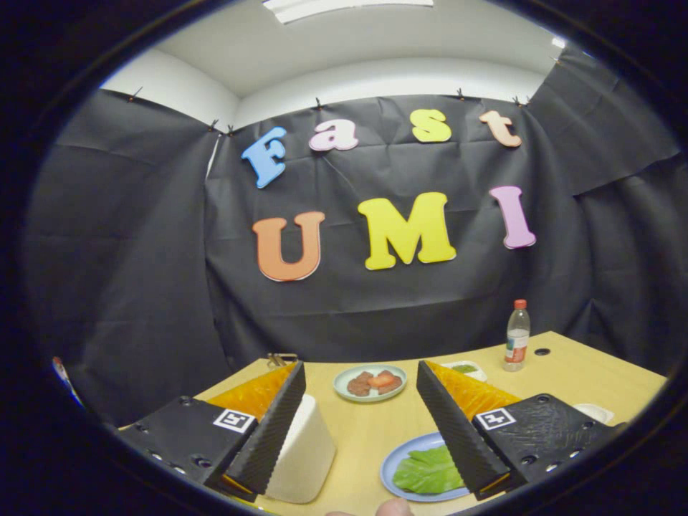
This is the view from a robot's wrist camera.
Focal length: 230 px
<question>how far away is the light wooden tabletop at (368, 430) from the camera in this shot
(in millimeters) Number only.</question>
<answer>337</answer>
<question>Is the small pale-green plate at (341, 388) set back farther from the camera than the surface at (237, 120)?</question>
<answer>No.</answer>
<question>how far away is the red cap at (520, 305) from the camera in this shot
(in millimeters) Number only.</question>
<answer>440</answer>
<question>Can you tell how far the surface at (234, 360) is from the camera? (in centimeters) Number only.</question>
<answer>87.1</answer>
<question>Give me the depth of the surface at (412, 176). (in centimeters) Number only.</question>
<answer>88.4</answer>
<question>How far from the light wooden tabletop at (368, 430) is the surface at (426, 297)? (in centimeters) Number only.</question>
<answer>61.3</answer>
